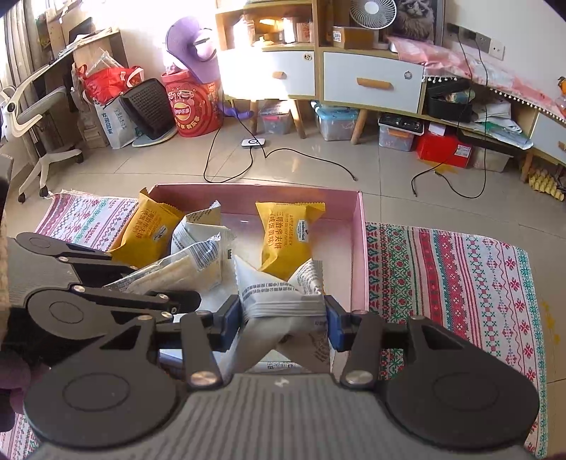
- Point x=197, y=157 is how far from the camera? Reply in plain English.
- From the viewpoint of this photo, point x=197, y=157 is 41.0 in away.
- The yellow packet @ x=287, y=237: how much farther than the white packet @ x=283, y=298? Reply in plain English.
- The depth offset of the yellow packet @ x=287, y=237 relative to the white packet @ x=283, y=298 is 4.0 in.
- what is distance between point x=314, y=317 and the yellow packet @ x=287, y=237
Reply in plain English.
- Going straight from point x=314, y=317 to the yellow packet @ x=287, y=237 covers 4.3 in.
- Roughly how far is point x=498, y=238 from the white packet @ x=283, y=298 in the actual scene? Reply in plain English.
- Between point x=498, y=238 and the white packet @ x=283, y=298, the distance is 35.7 in.
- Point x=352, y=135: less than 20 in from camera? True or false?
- False.
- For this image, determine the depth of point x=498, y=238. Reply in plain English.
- Along the camera's viewing axis, point x=498, y=238 is 26.0 in out.
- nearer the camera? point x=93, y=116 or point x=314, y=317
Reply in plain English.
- Comparing how far point x=93, y=116 and point x=314, y=317 are from the camera, the nearer is point x=314, y=317.
